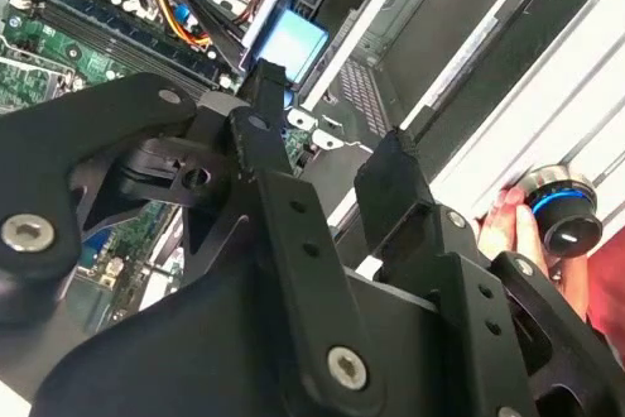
Is the breadth of the dark round knob seen at 561,197 smaller than 0.1 m?
yep
depth of the dark round knob seen at 561,197
No need to be exact.
0.41 m
